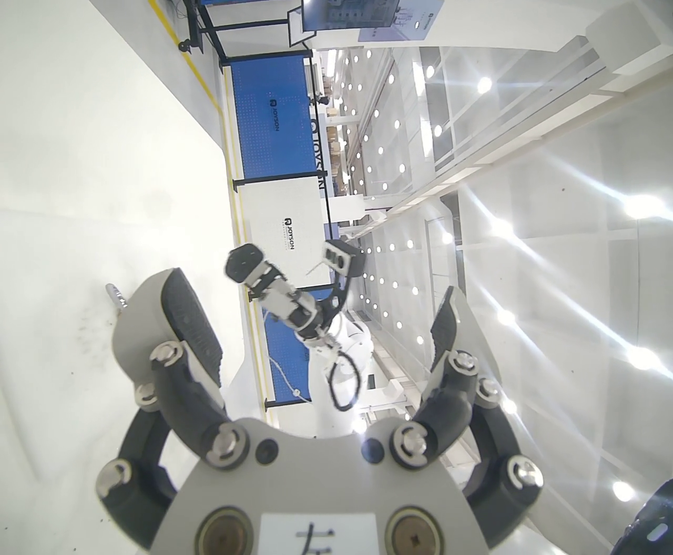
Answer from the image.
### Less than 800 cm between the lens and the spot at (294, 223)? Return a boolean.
true

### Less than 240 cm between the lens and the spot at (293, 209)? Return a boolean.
false

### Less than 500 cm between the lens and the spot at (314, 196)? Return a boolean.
true

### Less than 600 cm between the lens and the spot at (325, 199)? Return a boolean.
true

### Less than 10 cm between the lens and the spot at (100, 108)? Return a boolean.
false

